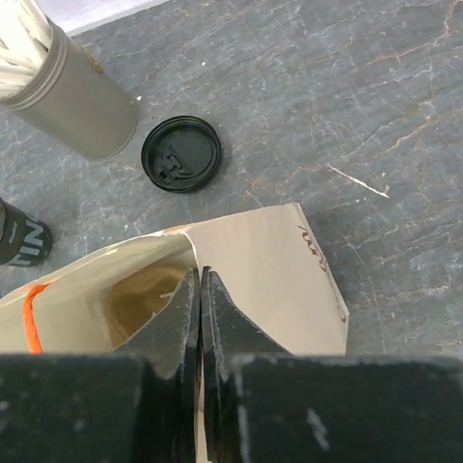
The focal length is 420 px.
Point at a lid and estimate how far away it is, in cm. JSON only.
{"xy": [181, 154], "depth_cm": 48.6}
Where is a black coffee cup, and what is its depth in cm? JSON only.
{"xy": [2, 236], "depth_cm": 46.8}
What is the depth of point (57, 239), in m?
0.556
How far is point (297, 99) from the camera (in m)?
0.461
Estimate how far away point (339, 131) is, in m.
0.431
